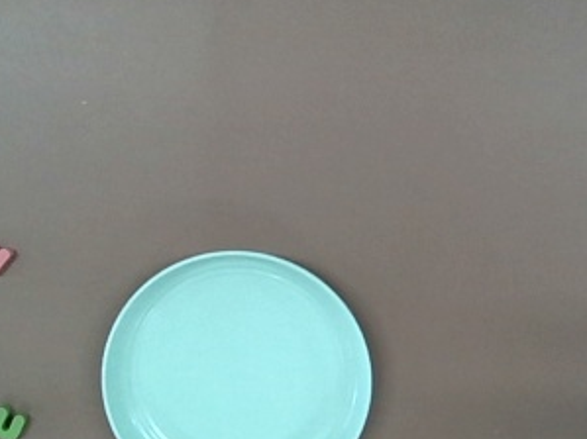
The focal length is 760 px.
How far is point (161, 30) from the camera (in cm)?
55.0
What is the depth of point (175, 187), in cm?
56.5
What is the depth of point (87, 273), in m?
0.574
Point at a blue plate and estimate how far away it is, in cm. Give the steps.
Position in the image: (234, 365)
Edges: (103, 380), (370, 380)
Apparent span = 370 - 103 = 267 px
Real span ≈ 19.7 cm
Distance from the camera = focal length × real span / apparent span = 760 × 19.7 / 267 = 56.1 cm
